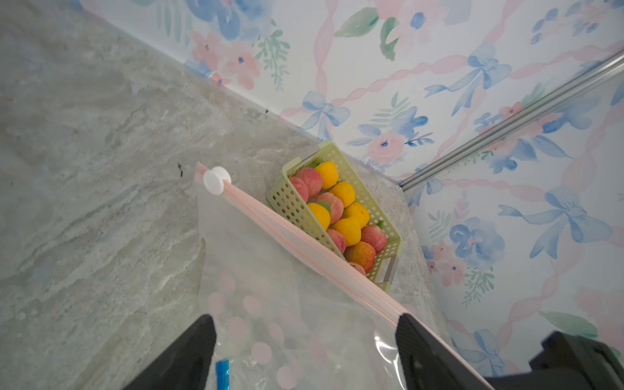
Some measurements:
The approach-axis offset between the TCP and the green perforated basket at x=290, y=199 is 0.285 m.
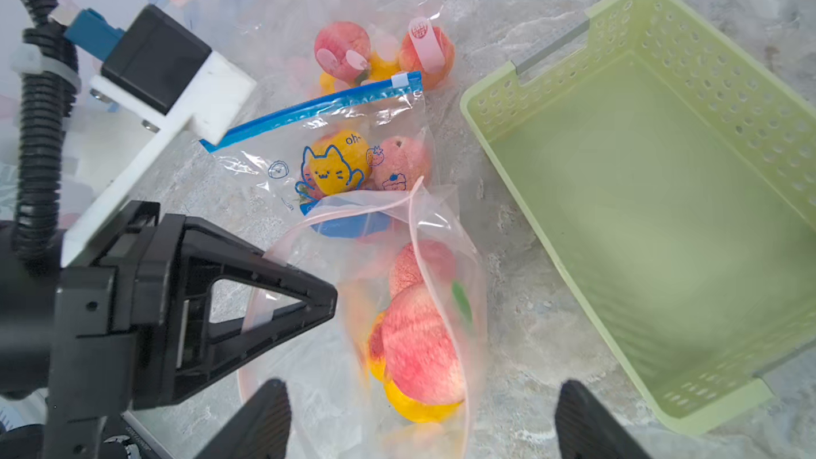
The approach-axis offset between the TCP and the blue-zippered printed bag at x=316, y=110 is 0.281 m.
